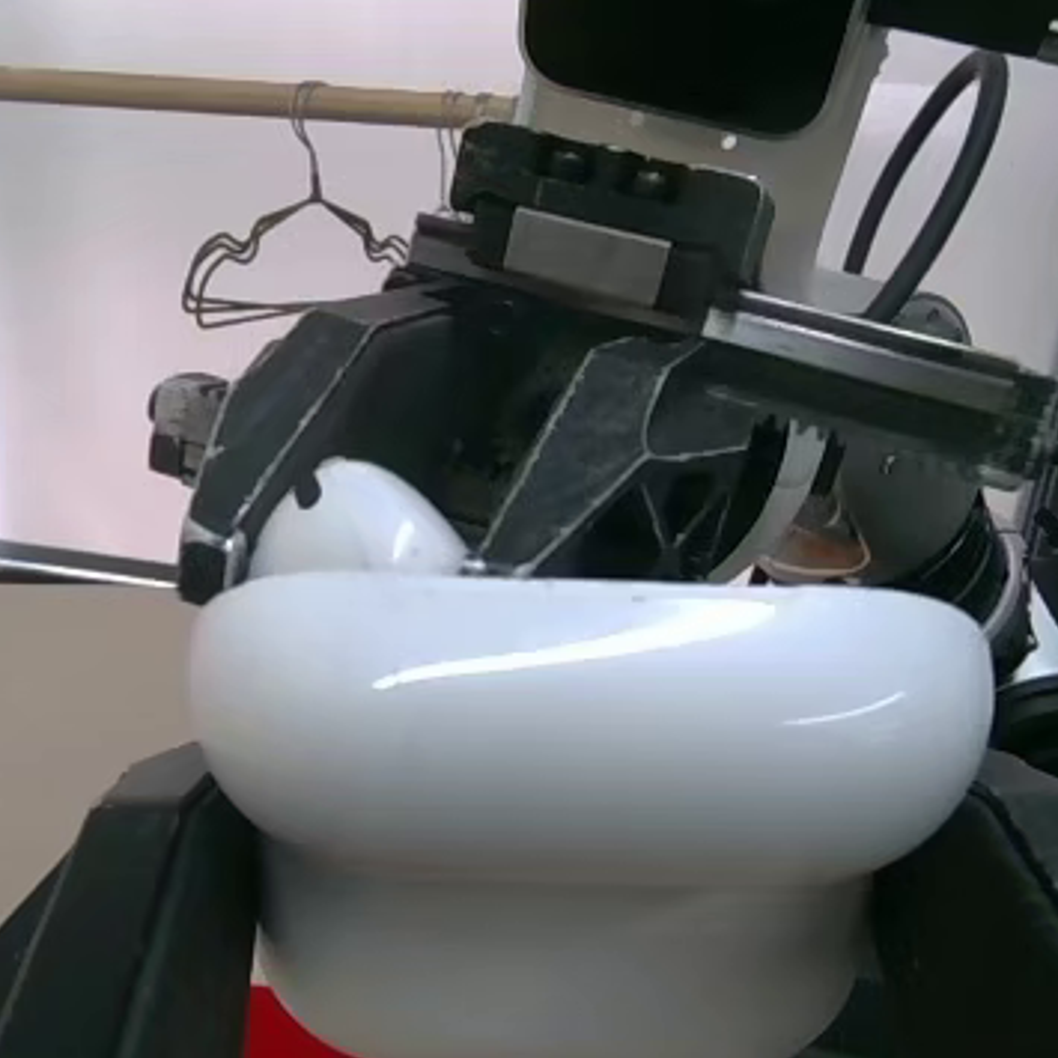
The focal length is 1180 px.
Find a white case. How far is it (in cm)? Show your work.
Location: (594, 803)
Edges: (246, 815), (925, 838)
Size in pixels = √((925 − 246)² + (838 − 815)²) = 679 px
Real size ≈ 4.5 cm
Distance = focal length × real size / size in pixels = 1180 × 4.5 / 679 = 7.8 cm
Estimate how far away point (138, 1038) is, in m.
0.06
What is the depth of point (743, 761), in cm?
7.3
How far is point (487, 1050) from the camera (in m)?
0.10
